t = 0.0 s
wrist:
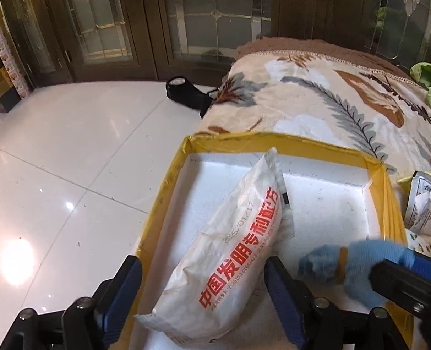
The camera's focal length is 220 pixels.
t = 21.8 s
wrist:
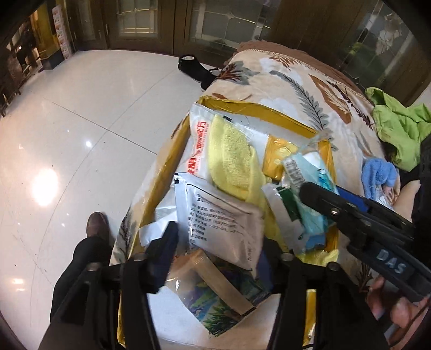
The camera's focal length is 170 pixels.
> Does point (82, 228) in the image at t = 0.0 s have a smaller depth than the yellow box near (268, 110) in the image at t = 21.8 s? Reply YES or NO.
NO
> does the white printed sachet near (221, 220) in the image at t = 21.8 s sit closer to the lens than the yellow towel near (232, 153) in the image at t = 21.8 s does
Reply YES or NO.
YES
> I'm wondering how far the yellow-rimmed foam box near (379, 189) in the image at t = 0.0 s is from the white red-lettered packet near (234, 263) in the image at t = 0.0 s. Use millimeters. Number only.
151
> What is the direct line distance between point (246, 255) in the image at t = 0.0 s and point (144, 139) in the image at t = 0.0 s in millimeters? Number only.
842
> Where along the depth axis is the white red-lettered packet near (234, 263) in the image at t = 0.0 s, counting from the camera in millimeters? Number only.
103
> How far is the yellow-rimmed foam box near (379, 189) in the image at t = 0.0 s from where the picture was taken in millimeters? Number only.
154
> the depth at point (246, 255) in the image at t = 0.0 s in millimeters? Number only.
106
